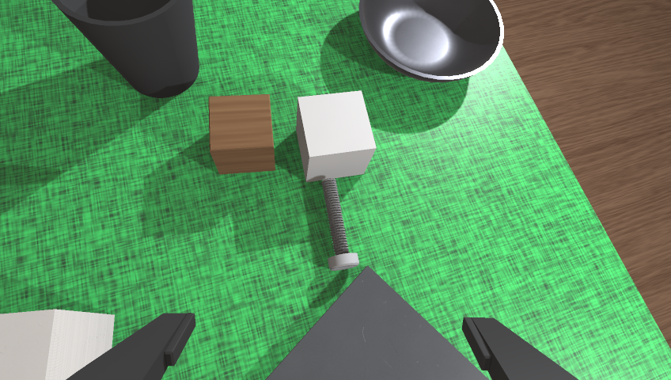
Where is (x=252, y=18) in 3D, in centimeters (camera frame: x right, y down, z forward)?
(-6.6, -13.7, 30.7)

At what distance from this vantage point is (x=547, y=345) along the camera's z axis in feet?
0.807

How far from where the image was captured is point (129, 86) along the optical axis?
0.273 meters

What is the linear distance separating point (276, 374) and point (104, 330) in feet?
0.317

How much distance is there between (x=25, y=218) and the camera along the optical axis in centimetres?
23.4

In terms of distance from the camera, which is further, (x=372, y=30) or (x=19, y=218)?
(x=372, y=30)

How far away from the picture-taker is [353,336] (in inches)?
8.90

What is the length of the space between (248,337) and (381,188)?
0.129m

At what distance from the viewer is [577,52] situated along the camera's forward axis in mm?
1260

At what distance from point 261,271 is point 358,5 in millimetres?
234

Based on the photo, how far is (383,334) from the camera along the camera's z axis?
0.228 meters

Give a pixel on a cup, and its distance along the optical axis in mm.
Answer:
(142, 42), 211 mm

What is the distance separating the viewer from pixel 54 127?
25.6cm

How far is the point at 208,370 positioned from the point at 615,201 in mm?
1222

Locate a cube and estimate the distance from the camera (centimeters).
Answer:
(334, 135), 23.3 centimeters

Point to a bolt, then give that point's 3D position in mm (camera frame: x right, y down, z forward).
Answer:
(337,229), at (1, 25, 241)

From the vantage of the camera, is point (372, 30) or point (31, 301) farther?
point (372, 30)

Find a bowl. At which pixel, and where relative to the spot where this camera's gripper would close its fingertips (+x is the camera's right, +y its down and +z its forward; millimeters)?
(434, 36), offset (84, -169, 200)

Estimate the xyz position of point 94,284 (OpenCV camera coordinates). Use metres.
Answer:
(-0.142, 0.056, 0.226)

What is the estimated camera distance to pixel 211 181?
0.256 meters
